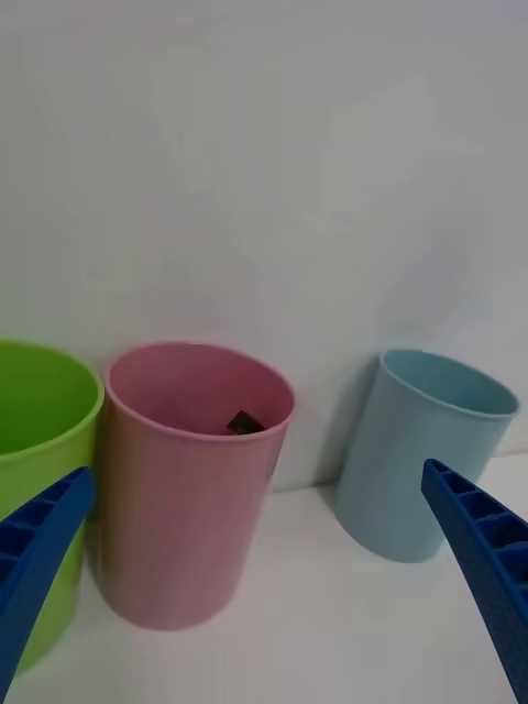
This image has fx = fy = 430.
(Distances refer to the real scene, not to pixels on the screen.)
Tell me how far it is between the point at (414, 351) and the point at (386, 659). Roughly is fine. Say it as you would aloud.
fourteen inches
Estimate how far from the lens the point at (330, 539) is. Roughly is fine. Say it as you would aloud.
twenty-one inches
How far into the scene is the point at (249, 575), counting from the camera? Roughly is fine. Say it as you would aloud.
nineteen inches
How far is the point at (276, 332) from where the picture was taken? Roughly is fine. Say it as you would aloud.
nineteen inches
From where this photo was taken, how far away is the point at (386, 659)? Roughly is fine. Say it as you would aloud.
sixteen inches
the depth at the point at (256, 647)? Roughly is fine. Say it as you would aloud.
sixteen inches
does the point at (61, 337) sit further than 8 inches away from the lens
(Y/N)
Y
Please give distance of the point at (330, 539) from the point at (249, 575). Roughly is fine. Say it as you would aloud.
five inches
